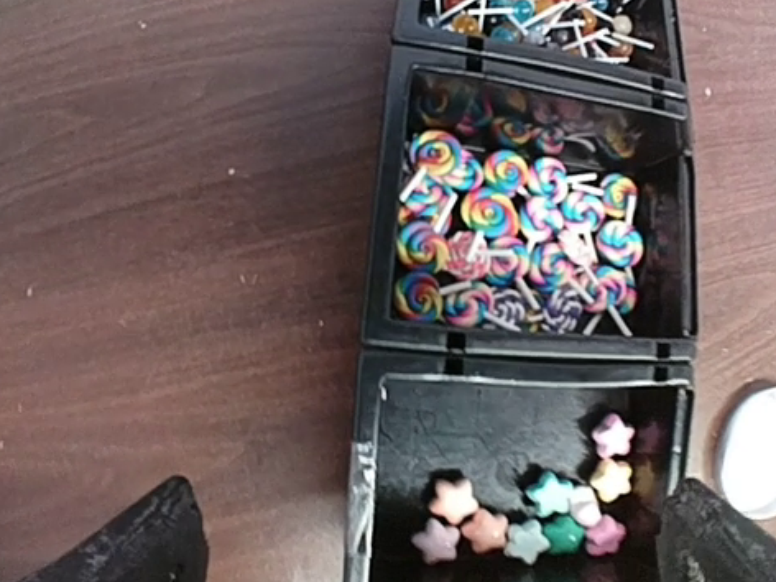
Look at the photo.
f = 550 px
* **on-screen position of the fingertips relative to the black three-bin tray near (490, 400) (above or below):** Below.
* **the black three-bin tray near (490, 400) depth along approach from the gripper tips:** 15 centimetres.
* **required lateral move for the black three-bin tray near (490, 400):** Right.
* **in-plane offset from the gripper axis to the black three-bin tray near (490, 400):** 3 centimetres right / 10 centimetres down.
